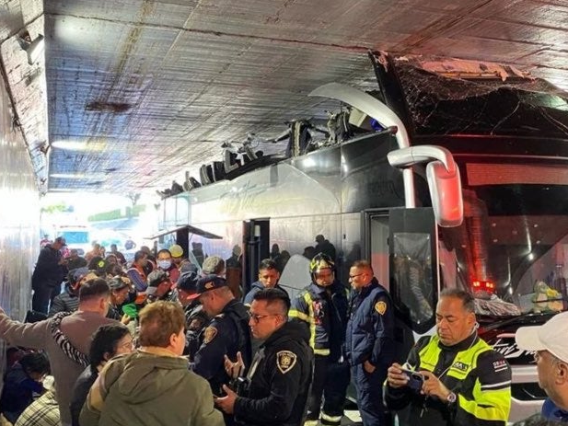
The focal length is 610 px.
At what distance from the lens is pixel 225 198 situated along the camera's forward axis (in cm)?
1127

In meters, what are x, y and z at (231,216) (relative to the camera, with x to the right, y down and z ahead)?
(-0.90, 0.06, 10.60)

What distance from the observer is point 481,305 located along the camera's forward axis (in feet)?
15.7

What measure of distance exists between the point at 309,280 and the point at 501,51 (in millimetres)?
3455

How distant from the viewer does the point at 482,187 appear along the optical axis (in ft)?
16.5

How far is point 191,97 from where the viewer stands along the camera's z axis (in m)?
9.02

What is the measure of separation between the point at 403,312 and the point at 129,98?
5648 millimetres

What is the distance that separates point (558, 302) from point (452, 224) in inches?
52.0

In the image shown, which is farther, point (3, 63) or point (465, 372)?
point (3, 63)

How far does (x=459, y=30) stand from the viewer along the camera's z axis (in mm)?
5946

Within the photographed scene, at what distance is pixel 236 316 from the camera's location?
4316mm

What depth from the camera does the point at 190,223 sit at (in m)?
14.2

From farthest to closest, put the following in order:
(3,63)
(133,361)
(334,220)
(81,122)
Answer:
(81,122)
(334,220)
(3,63)
(133,361)

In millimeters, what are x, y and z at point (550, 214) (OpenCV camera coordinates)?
(2273, 16, 5036)

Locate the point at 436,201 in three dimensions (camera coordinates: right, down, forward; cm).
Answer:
(114, -8, 444)

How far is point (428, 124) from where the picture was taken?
212 inches

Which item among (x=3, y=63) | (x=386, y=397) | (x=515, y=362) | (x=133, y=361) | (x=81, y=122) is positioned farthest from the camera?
(x=81, y=122)

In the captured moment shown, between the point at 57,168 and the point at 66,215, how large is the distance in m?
26.4

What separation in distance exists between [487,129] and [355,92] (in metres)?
1.51

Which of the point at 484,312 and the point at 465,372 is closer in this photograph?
the point at 465,372

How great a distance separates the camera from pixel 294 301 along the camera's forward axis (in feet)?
24.9

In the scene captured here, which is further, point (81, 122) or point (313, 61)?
point (81, 122)

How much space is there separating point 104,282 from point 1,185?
2.01 m
